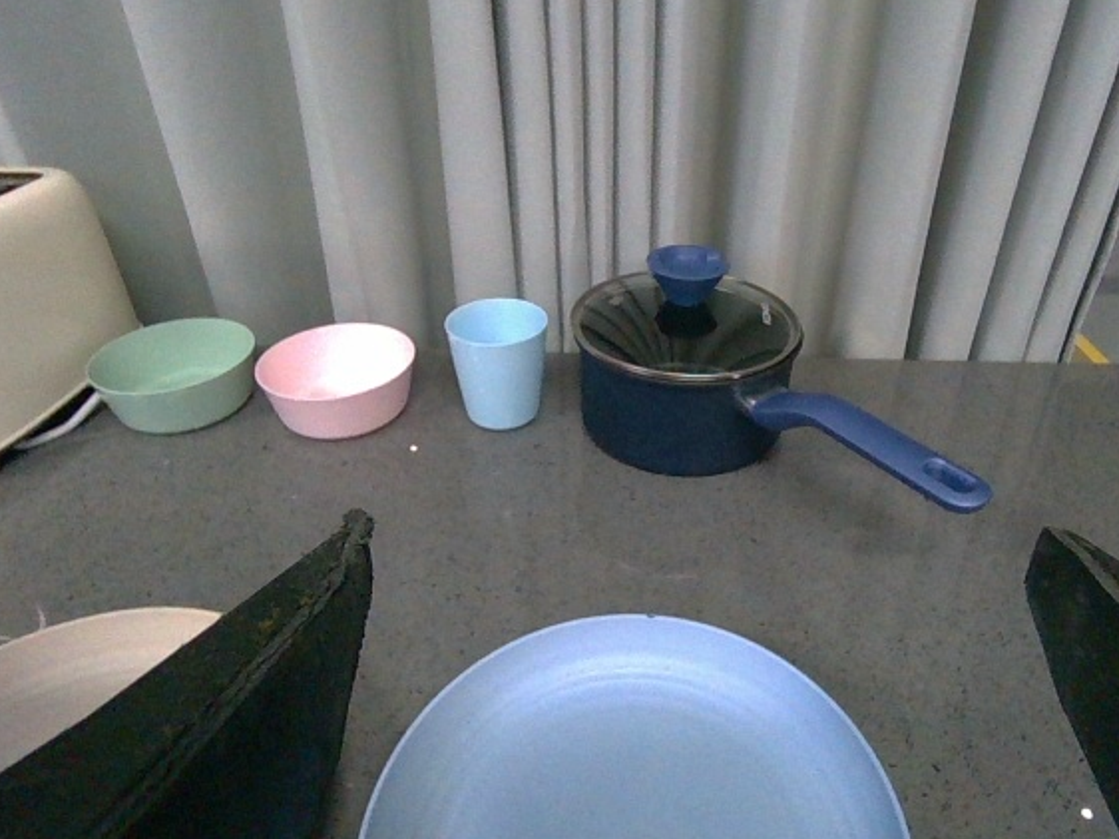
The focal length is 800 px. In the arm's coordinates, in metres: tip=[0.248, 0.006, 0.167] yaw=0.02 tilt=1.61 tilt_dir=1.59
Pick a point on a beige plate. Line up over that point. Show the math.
Beige plate: at (56, 672)
Spot straight below the gripper: below the picture
Gap right in the picture ≈ -0.296 m
Gap up in the picture ≈ 0.194 m
Picture right, in the arm's axes = (cos(yaw), sin(yaw)) = (cos(0.02), sin(0.02)) = (1.000, 0.020)
Picture up, in the arm's axes = (-sin(yaw), cos(yaw)) = (-0.020, 1.000)
Move = gap right × picture right + gap up × picture up = -0.296 × (1.000, 0.020) + 0.194 × (-0.020, 1.000) = (-0.300, 0.188) m
New position = tip + move = (0.248, 0.006) + (-0.300, 0.188) = (-0.052, 0.194) m
Distance to move = √((-0.300)² + 0.188²) = 0.354 m
Lined up before the move (within 0.02 m)? 0.354 ≥ 0.02, so no
